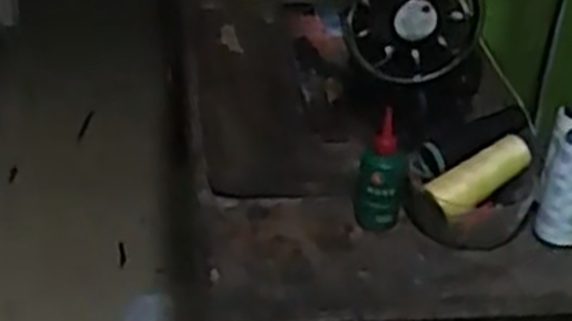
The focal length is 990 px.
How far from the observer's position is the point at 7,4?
262.6 cm

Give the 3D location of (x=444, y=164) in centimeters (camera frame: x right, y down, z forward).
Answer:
(14.9, 0.4, 92.9)

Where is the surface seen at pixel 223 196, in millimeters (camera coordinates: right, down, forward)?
(-60, 35, 965)

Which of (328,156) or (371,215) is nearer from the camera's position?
(371,215)

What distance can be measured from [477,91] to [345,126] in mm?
148

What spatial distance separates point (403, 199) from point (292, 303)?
0.15 meters

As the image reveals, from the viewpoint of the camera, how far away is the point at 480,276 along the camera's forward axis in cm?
87.5

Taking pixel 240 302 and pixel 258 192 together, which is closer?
pixel 240 302

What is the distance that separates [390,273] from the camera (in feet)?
2.88

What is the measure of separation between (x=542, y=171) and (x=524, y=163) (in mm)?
18

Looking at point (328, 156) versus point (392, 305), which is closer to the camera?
point (392, 305)

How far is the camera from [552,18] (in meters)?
1.02

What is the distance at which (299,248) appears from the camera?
0.91 metres

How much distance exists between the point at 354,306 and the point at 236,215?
16.7cm

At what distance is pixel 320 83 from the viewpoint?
1084mm

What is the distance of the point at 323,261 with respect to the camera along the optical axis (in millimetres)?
896

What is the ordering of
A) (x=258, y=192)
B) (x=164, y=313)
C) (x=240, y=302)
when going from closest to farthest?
1. (x=240, y=302)
2. (x=258, y=192)
3. (x=164, y=313)

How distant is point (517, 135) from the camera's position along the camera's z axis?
92.7 centimetres

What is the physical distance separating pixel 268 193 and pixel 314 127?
155mm

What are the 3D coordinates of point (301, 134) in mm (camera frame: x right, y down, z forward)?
(17, -29, 1110)

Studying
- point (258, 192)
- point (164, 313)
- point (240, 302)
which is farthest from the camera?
point (164, 313)

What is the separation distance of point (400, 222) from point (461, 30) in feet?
0.63

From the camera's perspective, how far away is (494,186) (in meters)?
0.92
